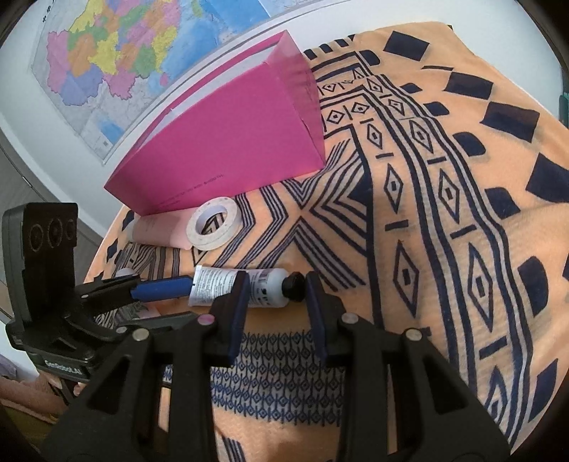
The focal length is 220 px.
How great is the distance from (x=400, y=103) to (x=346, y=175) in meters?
0.12

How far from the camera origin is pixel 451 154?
0.12 m

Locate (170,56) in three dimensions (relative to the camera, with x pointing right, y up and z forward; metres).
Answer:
(-0.224, 0.353, 0.321)

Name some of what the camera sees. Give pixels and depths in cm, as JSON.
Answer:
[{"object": "patterned cloth", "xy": [445, 199], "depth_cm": 10.8}, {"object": "black cap", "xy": [293, 283], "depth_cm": 11.4}, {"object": "white tube", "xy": [270, 288], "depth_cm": 11.8}, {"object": "pink box", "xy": [228, 142], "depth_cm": 17.3}]

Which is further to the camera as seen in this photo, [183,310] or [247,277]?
[183,310]

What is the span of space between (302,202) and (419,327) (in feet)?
0.41

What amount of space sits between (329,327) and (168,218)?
0.24 m

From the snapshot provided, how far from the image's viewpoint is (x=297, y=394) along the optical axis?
0.290ft

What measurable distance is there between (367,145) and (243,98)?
0.11 meters

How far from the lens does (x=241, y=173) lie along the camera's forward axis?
0.667 feet

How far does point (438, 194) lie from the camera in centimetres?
11.2

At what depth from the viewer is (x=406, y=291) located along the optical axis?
0.306 ft

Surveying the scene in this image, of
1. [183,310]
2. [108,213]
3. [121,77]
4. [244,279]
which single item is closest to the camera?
[244,279]

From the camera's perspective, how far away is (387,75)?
23.1 centimetres

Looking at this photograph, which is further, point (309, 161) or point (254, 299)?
point (309, 161)

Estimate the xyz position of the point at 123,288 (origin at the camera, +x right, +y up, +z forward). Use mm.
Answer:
(-131, -56, 149)

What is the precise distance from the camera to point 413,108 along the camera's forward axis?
169 mm

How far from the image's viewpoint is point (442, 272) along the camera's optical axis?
8.5 cm
